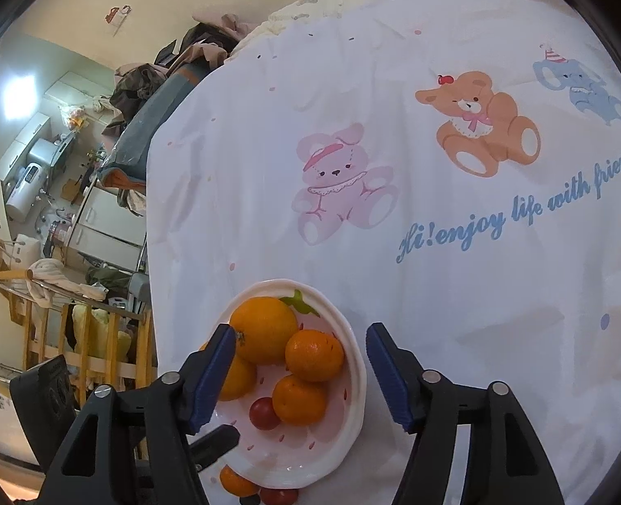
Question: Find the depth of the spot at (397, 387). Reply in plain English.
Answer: Approximately 7.6 centimetres.

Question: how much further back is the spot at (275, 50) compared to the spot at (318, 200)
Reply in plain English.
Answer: Around 18.8 centimetres deeper.

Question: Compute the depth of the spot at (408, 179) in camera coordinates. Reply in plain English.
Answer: Roughly 19.4 centimetres.

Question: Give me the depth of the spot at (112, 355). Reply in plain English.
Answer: It's about 109.1 centimetres away.

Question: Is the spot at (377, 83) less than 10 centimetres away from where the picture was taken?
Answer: No.

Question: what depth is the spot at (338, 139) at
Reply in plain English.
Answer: The depth is 26.6 centimetres.

